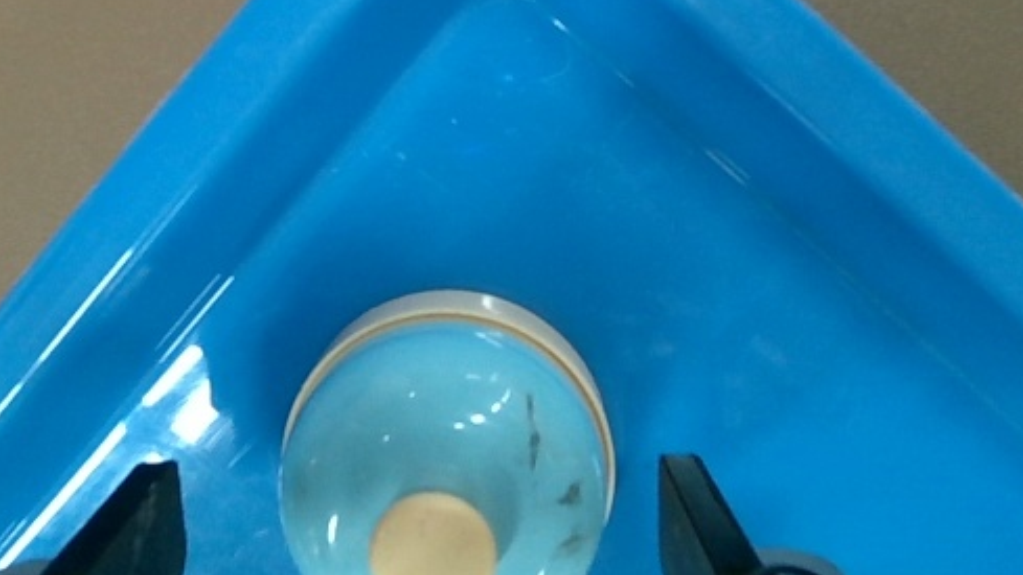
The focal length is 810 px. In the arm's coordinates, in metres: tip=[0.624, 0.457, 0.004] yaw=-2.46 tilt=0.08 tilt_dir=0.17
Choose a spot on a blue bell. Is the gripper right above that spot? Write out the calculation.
Blue bell: pixel (448, 473)
Spot straight below the gripper: (419, 473)
Error right in the picture ≈ 0.009 m
Error up in the picture ≈ 0.013 m
Picture right, in the arm's axes = (cos(yaw), sin(yaw)) = (cos(-2.46), sin(-2.46)) = (-0.777, -0.630)
Picture up, in the arm's axes = (-sin(yaw), cos(yaw)) = (0.630, -0.777)
Move = error right × picture right + error up × picture up = 0.009 × (-0.777, -0.630) + 0.013 × (0.630, -0.777) = (0.001, -0.016) m
New position = tip + move = (0.624, 0.457) + (0.001, -0.016) = (0.625, 0.441) m
Distance to move = √(0.001² + (-0.016)²) = 0.016 m
Lined up (within 0.02 m)? 0.016 < 0.02, so yes
